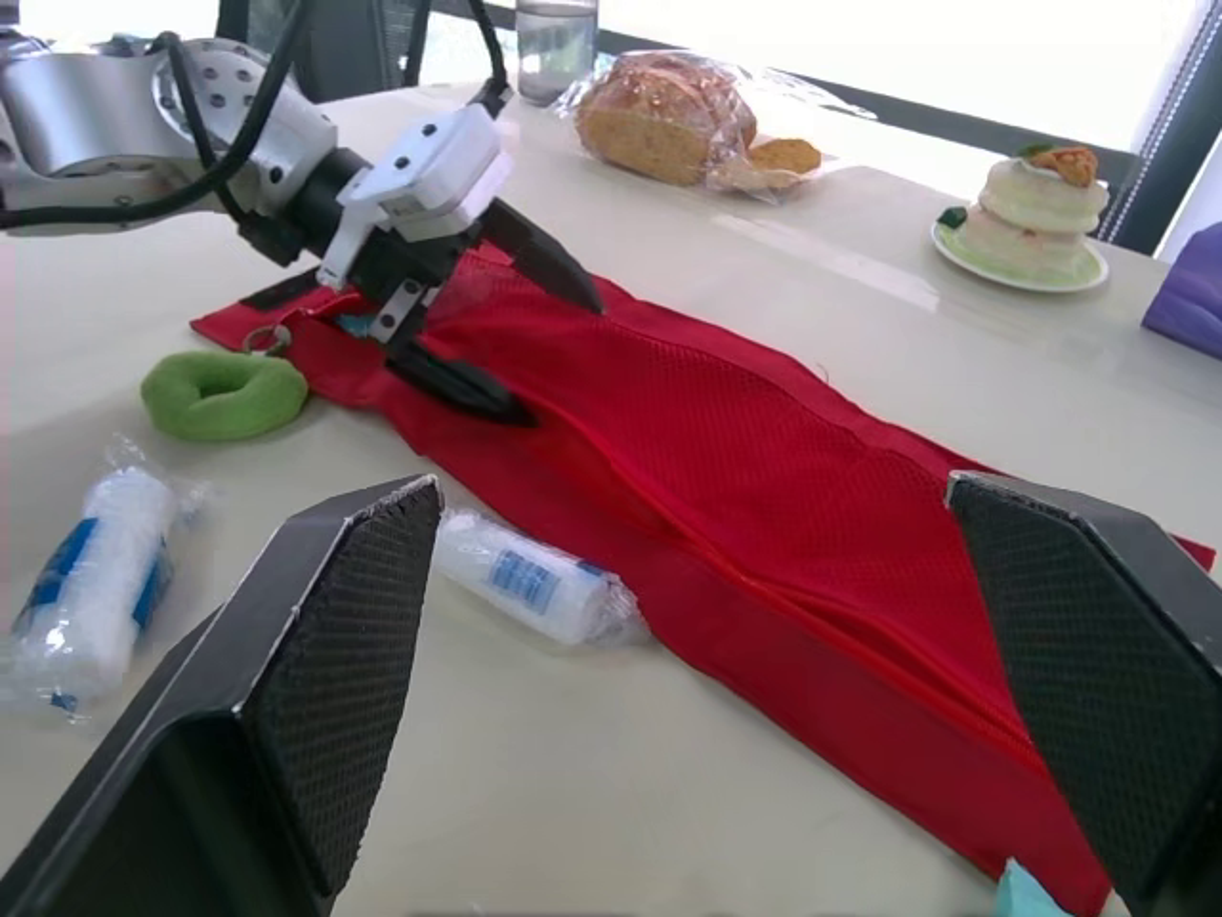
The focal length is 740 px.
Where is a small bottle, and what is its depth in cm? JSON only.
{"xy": [558, 29], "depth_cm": 70.1}
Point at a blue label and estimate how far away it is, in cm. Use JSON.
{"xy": [520, 577], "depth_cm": 26.9}
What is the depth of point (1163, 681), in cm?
6.2
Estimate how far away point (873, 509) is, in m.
0.313
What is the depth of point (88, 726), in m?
0.236
